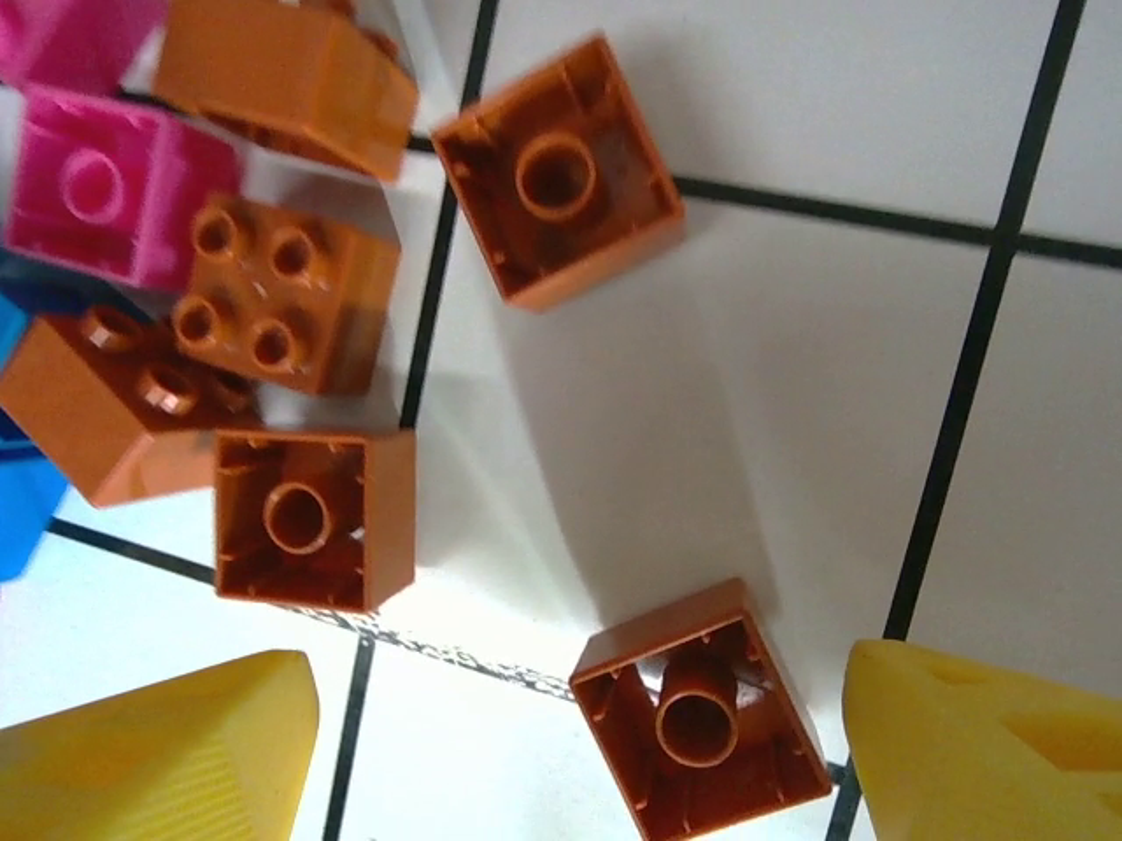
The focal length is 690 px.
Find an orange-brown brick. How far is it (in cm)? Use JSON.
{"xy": [286, 302], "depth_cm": 12.5}
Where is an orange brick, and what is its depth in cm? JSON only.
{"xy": [293, 507], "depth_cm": 13.1}
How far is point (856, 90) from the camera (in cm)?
12.0
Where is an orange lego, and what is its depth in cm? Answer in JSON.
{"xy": [563, 184], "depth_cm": 12.5}
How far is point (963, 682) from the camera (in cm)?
7.5
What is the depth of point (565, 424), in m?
0.135
